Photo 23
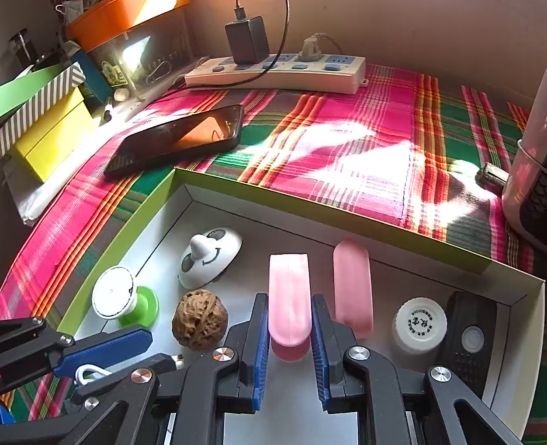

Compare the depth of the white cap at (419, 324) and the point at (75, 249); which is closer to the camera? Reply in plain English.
The closer one is the white cap at (419, 324).
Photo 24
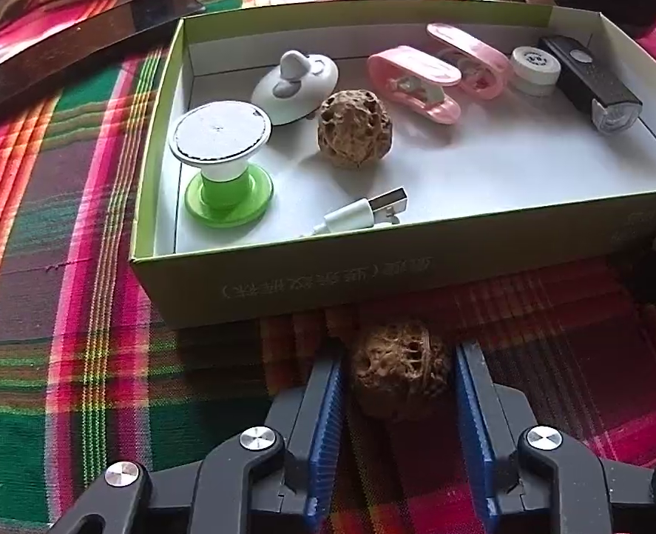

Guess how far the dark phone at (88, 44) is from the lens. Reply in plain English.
The depth is 235 millimeters.
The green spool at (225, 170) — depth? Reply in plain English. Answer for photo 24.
143 millimeters.
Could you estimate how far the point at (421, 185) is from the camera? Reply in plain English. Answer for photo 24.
Its depth is about 171 millimeters.
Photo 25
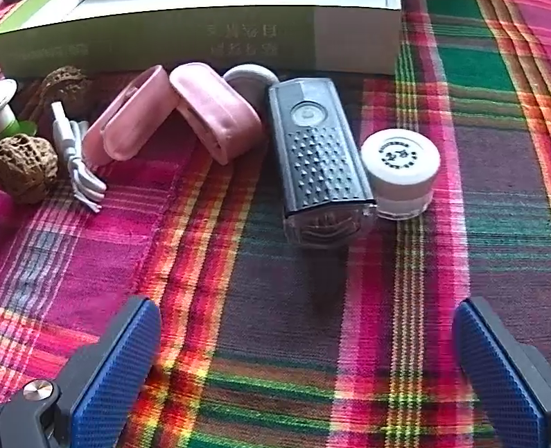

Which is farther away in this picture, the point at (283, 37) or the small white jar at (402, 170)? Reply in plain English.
The point at (283, 37), I'd say.
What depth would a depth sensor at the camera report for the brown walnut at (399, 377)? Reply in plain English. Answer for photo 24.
Approximately 105 millimeters.
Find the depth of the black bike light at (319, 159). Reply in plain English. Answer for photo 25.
Around 130 millimeters.
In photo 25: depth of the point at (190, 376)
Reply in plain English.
The depth is 117 millimeters.
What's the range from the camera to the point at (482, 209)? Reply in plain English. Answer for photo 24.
It's 164 millimeters away.
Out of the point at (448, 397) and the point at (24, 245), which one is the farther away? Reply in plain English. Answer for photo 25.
The point at (24, 245) is the farther one.
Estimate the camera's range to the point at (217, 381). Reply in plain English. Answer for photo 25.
Close to 116 millimeters.
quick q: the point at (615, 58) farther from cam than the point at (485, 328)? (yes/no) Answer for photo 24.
yes
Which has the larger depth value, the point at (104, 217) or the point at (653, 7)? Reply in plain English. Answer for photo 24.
The point at (653, 7).
